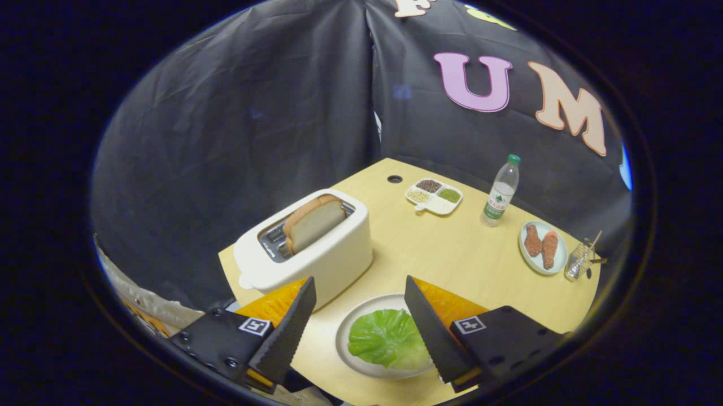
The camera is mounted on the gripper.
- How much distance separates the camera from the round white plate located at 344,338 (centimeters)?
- I'd estimate 23.0 centimeters.
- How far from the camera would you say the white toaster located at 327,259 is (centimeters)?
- It's roughly 24.3 centimeters from the lens.
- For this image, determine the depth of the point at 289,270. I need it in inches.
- It's 7.8 inches away.
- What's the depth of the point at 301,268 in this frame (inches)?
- 8.3 inches.
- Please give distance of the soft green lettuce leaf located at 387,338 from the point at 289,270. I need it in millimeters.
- Close to 196 millimeters.
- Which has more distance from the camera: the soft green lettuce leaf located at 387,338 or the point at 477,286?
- Farther: the point at 477,286
